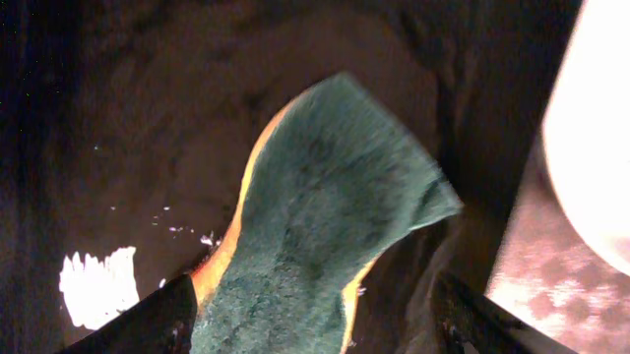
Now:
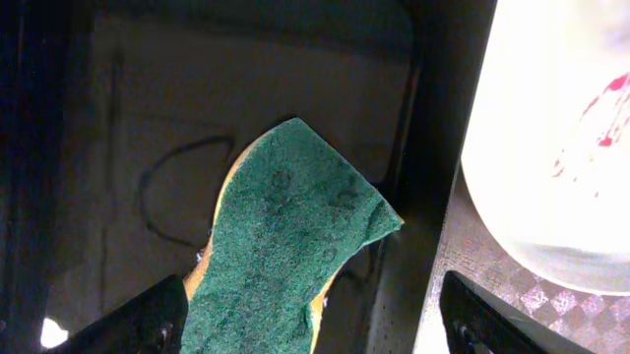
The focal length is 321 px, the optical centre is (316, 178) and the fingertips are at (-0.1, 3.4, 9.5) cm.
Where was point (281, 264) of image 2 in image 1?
[316, 247]
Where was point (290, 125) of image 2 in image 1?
[335, 81]
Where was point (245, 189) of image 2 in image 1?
[279, 159]
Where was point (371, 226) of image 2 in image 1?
[422, 209]
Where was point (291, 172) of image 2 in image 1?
[333, 139]
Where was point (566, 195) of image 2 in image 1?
out of view
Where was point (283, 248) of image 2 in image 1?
[319, 229]
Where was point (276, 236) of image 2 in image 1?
[312, 214]
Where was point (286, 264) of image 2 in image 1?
[323, 247]
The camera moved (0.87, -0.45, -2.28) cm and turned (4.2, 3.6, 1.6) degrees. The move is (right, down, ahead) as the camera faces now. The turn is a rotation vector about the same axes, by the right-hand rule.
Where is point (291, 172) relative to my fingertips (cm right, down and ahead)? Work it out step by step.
In image 1: (333, 139)
Lens distortion: small
Corrected for the turn = (333, 139) rotated by (-4.2, -3.6, -1.6) degrees = (312, 163)
Disparity in x = 312 - 291 = 21 px
Pixels from centre = 312 - 316 = -4 px
Depth = (focal length * move right - pixels from centre * move ahead) / disparity = (321 * 0.87 - (-4) * (-2.28)) / 21 = (279.27 - 9.12) / 21 = 270.15 / 21 = 12.9 cm
Right of the camera = (x - centre x) * depth / focal length = (291 - 316) * 12.9 / 321 = -1.0 cm
Down from the camera = (y - centre y) * depth / focal length = (172 - 178) * 12.9 / 321 = -0.2 cm
From the fingertips = (right, down, depth) - fingertips = (-1.0, -0.2, 12.9) - (-0.1, 3.4, 9.5) = (-0.9, -3.6, 3.4) cm
Would closing now pinch that exact spot? no
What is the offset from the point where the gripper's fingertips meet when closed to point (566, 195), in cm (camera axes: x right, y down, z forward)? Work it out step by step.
In image 1: out of view, so can't triangulate
Estimated depth: about 16.4 cm
Right of the camera: about 13.0 cm
Down from the camera: about 0.9 cm
From the fingertips = (right, down, depth) - fingertips = (13.0, 0.9, 16.4) - (-0.1, 3.4, 9.5) = (13.1, -2.5, 6.9) cm
Would closing now pinch that exact spot? no
